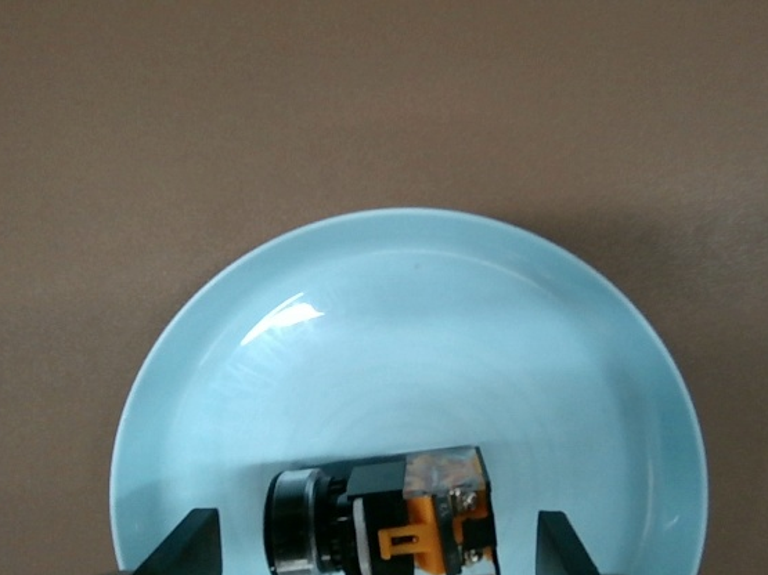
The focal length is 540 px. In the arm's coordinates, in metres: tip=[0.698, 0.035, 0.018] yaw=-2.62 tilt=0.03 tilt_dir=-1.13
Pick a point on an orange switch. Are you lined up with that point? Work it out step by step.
Orange switch: pixel (382, 535)
Spot straight below the gripper: (378, 540)
Gap right in the picture ≈ 0.002 m
Gap up in the picture ≈ 0.007 m
Picture right, in the arm's axes = (cos(yaw), sin(yaw)) = (cos(-2.62), sin(-2.62)) = (-0.867, -0.498)
Picture up, in the arm's axes = (-sin(yaw), cos(yaw)) = (0.498, -0.867)
Move = gap right * picture right + gap up * picture up = 0.002 * (-0.867, -0.498) + 0.007 * (0.498, -0.867) = (0.002, -0.007) m
New position = tip + move = (0.698, 0.035) + (0.002, -0.007) = (0.700, 0.028) m
Distance to move = sqrt(0.002^2 + (-0.007)^2) = 0.007 m
Lined up (within 0.02 m)? 0.007 < 0.02, so yes
